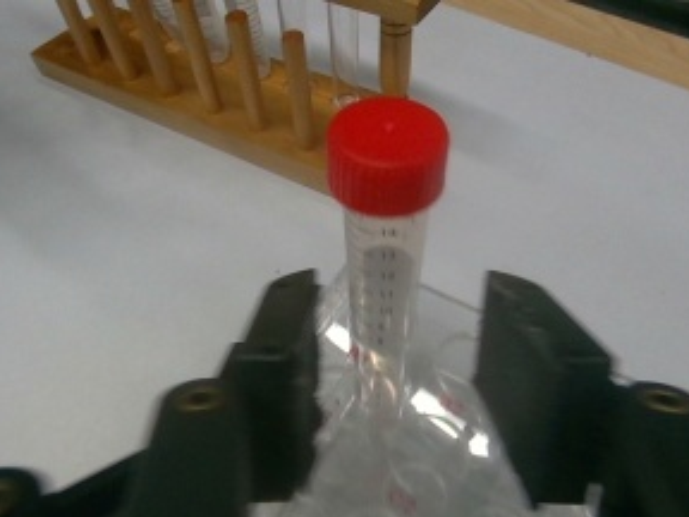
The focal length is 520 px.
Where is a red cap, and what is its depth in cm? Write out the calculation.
Pixel: (386, 132)
Endpoints: (328, 156), (446, 156)
Span in pixels = 446 - 328 = 118 px
True span ≈ 1.9 cm
Depth = focal length · true span / span in pixels = 520 · 1.9 / 118 = 8.4 cm
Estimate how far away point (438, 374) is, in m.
0.197
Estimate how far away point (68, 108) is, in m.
0.302
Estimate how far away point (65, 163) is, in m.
0.274
